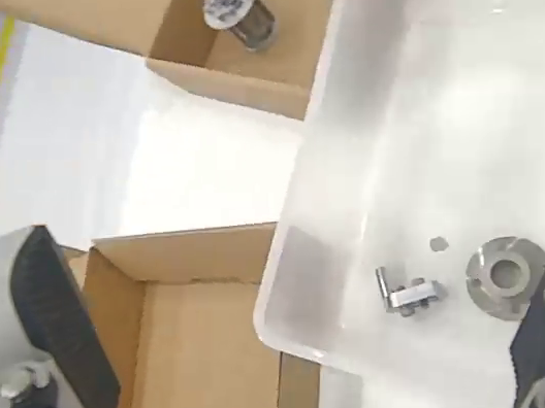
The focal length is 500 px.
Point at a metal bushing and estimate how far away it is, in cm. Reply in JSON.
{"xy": [506, 270], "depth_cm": 31.7}
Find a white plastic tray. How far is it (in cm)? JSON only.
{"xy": [487, 70], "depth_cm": 35.6}
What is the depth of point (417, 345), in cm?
34.8
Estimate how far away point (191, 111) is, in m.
0.501
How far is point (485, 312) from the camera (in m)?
0.327
